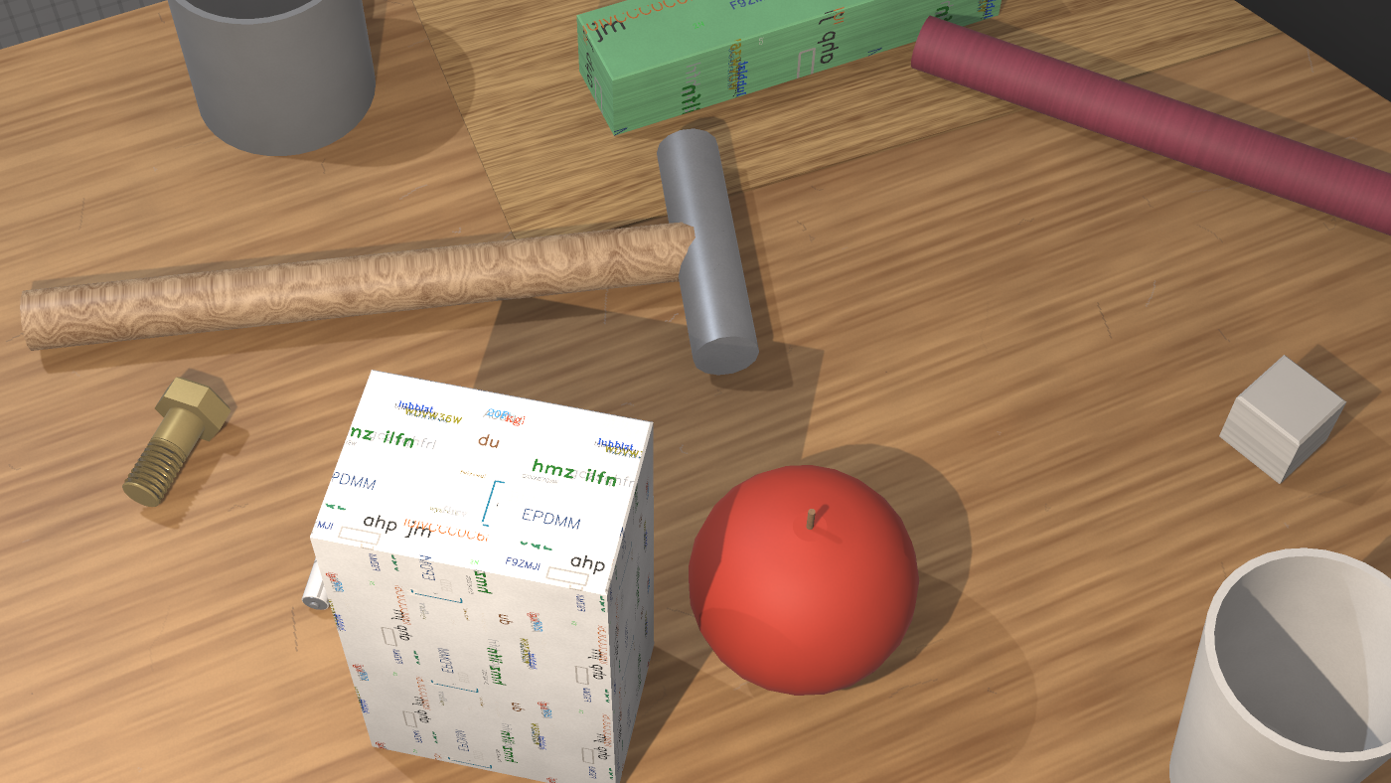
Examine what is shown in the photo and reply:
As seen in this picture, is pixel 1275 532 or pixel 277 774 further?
pixel 1275 532

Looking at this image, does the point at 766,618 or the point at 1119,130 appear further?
the point at 1119,130

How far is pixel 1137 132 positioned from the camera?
856 millimetres

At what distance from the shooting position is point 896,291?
828 millimetres

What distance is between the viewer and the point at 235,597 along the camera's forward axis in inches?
29.24

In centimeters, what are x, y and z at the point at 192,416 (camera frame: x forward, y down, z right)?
(76.5, 1.0, -19.6)

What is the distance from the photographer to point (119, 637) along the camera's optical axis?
28.84 inches

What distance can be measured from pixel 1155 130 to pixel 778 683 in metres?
0.321

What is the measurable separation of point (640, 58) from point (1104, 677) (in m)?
0.328

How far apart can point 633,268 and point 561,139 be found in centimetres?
9.4

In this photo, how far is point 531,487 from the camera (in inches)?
23.29

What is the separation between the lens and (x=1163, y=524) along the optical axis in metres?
0.767

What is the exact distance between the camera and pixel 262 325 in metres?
0.801

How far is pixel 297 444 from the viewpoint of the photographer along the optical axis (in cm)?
78.1

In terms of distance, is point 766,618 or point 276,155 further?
point 276,155

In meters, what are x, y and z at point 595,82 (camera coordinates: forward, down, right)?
(0.870, -0.137, -0.044)

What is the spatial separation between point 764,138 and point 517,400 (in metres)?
0.300
